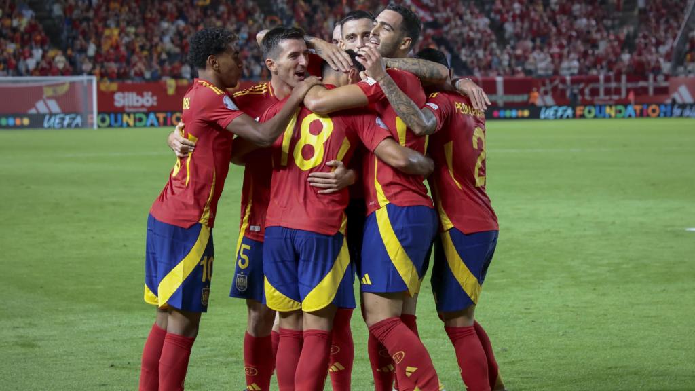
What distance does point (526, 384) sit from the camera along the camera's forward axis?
10.4 m

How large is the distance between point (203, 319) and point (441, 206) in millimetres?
4430

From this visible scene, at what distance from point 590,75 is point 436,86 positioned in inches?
2471

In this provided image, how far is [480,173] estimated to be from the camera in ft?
31.2

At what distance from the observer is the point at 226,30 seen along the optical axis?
9.16 meters

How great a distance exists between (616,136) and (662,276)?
112ft

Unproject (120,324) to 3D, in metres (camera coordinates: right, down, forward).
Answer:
(-1.58, 0.90, 13.07)

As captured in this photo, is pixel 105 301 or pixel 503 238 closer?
pixel 105 301

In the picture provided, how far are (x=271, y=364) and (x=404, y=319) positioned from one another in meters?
0.82

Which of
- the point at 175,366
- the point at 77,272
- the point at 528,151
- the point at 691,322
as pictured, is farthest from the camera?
the point at 528,151

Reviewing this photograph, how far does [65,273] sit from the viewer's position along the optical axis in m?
16.5

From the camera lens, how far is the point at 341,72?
8.92m

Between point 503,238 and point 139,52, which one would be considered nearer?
point 503,238

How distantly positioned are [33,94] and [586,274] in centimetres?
4436

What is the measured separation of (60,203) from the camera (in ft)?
84.5

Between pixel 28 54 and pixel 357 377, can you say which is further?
pixel 28 54

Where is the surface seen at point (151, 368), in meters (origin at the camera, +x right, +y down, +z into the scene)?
(-0.95, 0.84, 9.06)

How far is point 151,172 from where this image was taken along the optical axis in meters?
33.6

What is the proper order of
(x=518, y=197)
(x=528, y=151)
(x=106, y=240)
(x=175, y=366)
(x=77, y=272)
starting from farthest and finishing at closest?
1. (x=528, y=151)
2. (x=518, y=197)
3. (x=106, y=240)
4. (x=77, y=272)
5. (x=175, y=366)

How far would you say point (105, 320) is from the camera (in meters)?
13.3

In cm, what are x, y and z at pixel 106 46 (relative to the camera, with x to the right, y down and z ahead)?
(-898, -554, 6975)

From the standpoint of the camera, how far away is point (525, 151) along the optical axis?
41.5 meters

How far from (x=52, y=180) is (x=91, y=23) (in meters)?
40.9
